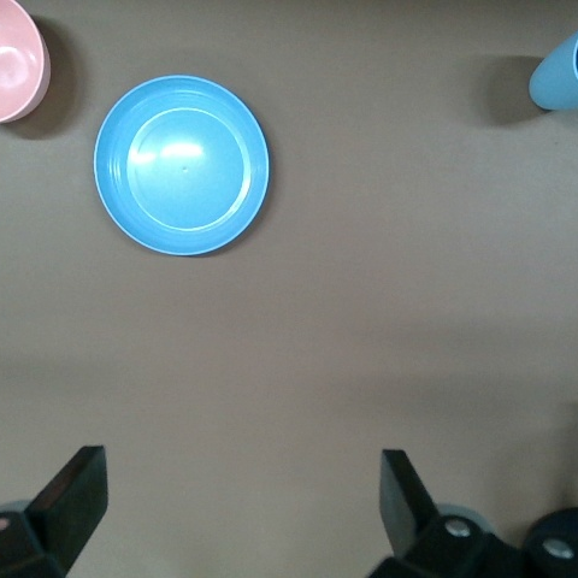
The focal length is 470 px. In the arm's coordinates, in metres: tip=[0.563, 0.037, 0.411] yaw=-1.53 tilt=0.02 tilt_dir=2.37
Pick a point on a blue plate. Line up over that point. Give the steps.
Blue plate: at (181, 153)
Where the gripper would land: (272, 295)
Gap right in the picture ≈ -0.103 m
Gap up in the picture ≈ 0.169 m
Picture right, in the arm's axes = (cos(yaw), sin(yaw)) = (cos(-1.53), sin(-1.53)) = (0.041, -0.999)
Picture up, in the arm's axes = (-sin(yaw), cos(yaw)) = (0.999, 0.041)
Move = gap right · picture right + gap up · picture up = -0.103 · (0.041, -0.999) + 0.169 · (0.999, 0.041) = (0.165, 0.110) m
New position = tip + move = (0.563, 0.037) + (0.165, 0.110) = (0.728, 0.147) m
Distance to move = √(0.165² + 0.110²) = 0.198 m
Already lined up (within 0.02 m)? 0.198 ≥ 0.02, so no
